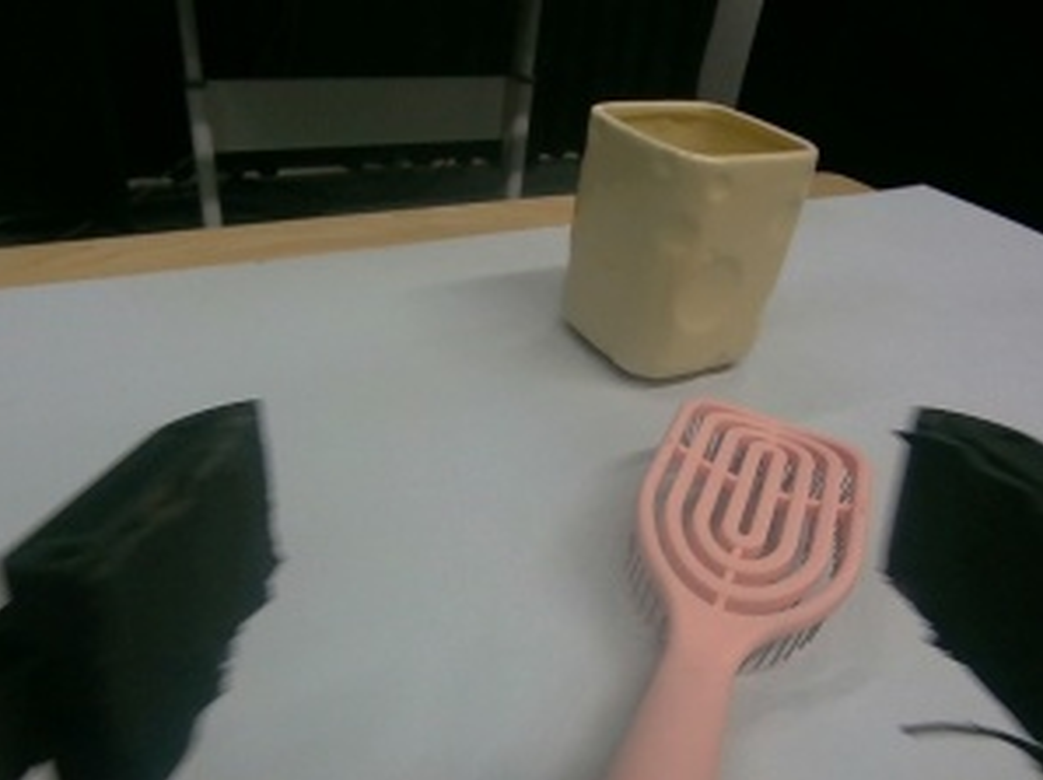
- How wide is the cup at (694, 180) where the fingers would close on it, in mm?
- About 99 millimetres
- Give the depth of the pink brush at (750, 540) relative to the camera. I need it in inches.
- About 10 inches
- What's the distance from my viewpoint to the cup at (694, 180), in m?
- About 0.30 metres
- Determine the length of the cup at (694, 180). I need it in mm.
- About 139 millimetres
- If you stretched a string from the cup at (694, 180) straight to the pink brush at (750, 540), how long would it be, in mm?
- About 148 millimetres
